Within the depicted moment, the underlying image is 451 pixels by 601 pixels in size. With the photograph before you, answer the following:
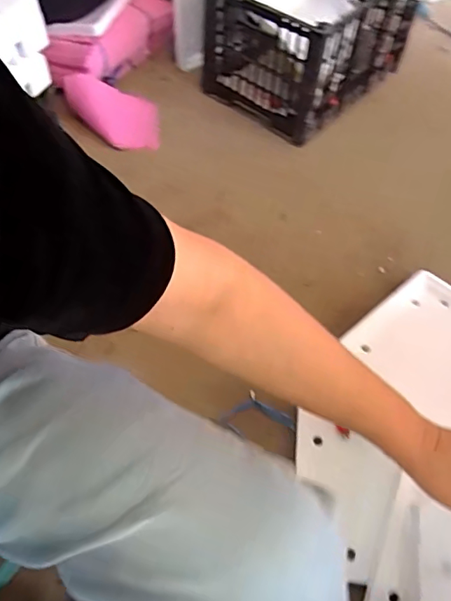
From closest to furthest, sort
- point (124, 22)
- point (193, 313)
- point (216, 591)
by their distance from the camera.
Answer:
point (216, 591), point (193, 313), point (124, 22)

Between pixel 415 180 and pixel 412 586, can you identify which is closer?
pixel 412 586

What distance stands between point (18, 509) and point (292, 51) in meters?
1.061

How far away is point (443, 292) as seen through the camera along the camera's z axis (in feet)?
3.175

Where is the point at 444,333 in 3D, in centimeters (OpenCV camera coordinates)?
(39.6, 6.0, 92.2)

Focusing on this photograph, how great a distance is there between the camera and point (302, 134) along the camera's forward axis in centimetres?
121.3

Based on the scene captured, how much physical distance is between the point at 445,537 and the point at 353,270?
546 mm

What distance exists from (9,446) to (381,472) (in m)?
0.602

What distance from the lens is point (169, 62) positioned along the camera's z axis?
1384 millimetres

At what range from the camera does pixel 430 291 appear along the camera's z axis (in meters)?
0.967

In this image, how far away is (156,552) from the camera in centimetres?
30.7

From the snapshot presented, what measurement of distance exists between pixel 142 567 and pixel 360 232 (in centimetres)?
89.6

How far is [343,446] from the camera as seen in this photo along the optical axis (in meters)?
0.821

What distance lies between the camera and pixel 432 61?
1532mm

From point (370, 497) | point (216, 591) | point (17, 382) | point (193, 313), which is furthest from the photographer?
point (370, 497)

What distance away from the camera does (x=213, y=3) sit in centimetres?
115.8

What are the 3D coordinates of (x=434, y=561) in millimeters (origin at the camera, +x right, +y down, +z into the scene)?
(253, 316, 624)

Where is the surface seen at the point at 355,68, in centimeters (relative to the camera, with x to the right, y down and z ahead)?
(31.4, -56.0, 120.6)

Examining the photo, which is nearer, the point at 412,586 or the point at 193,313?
the point at 193,313

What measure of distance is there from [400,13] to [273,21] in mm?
403

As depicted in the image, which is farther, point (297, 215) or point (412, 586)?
point (297, 215)

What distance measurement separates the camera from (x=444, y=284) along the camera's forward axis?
0.974 metres

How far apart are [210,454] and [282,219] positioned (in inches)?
32.38
